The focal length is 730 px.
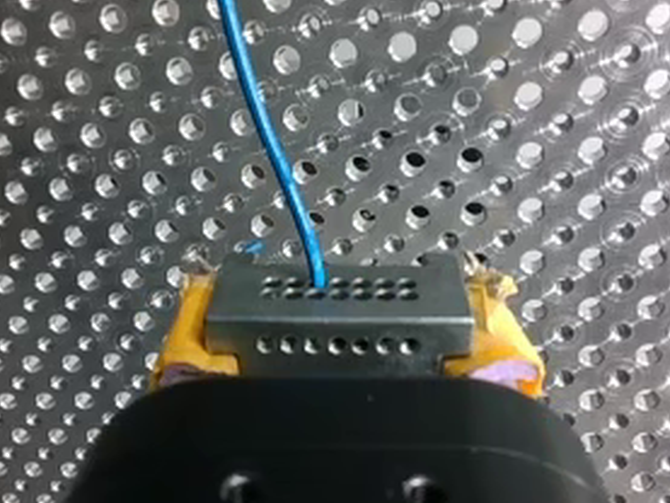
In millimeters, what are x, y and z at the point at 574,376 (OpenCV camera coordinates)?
(92, 48, 280)

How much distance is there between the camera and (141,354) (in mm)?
314

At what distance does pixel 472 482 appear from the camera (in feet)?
0.242

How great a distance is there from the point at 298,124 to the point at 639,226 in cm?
12.4

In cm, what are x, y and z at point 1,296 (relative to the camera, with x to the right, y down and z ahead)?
(-14.3, 1.9, 31.5)

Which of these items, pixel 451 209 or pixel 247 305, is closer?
pixel 247 305

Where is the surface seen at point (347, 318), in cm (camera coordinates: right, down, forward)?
(0.2, 1.1, 11.7)

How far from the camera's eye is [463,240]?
0.872 ft

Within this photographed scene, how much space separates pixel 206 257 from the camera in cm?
29.0

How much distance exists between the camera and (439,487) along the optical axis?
0.241 ft

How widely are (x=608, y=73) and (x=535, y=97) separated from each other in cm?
2.3

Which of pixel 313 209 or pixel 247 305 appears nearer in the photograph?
pixel 247 305

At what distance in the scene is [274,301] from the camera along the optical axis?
121 mm

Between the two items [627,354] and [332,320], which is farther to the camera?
[627,354]

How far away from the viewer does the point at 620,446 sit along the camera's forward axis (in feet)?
0.943

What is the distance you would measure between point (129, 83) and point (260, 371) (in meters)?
0.177

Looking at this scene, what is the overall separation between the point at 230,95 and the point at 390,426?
199 millimetres

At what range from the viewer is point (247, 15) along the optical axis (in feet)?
0.813

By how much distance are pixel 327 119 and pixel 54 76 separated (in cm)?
10.3

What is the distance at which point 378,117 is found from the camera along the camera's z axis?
0.831 feet
